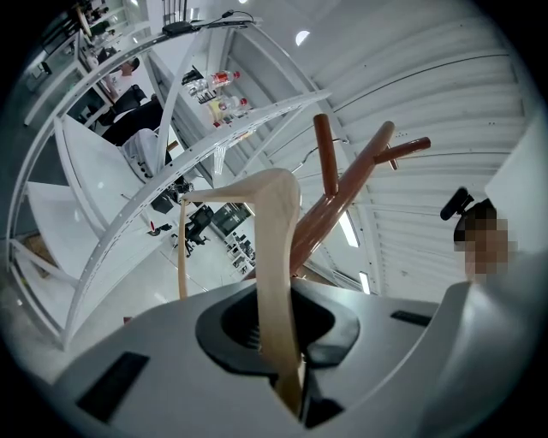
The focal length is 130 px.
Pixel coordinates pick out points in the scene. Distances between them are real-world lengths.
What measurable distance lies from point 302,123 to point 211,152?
1839 millimetres

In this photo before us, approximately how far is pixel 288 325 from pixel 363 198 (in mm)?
1947

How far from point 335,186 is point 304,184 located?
8.814ft

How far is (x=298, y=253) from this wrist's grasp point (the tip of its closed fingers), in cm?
2.7

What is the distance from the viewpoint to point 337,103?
1.060 meters

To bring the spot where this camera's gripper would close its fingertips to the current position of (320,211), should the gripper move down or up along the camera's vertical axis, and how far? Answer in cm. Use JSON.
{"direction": "up", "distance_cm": 6.0}

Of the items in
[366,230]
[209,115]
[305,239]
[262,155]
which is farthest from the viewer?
[262,155]

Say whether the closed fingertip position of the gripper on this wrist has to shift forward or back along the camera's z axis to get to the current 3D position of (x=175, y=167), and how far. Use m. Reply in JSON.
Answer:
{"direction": "forward", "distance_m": 0.140}

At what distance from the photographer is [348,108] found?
3.324 feet

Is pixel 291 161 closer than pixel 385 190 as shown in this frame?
No

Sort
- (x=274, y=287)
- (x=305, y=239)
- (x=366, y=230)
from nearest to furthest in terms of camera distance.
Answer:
(x=274, y=287), (x=305, y=239), (x=366, y=230)

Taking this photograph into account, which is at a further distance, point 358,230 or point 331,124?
point 358,230

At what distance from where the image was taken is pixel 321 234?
0.129 meters

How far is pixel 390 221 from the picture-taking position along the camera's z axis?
5.138 ft

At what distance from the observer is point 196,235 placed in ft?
8.981

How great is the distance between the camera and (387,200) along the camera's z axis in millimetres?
1417

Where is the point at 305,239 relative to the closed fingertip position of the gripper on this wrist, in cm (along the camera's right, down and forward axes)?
(2.4, -3.2, 1.6)

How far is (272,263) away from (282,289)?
0.019 m

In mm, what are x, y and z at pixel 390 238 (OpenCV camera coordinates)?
(1975, 346, 1744)

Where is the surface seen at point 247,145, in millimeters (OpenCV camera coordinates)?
(-245, -673, 1083)

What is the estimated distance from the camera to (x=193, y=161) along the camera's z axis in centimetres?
27.9

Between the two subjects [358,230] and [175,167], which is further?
[358,230]

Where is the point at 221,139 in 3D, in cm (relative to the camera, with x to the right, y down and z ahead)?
(-13.3, -20.2, 28.7)

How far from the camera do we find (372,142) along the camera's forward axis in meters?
0.177

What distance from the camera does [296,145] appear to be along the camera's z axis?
80.06 inches

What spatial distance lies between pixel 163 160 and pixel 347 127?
5.679 ft

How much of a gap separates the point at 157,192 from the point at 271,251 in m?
0.345
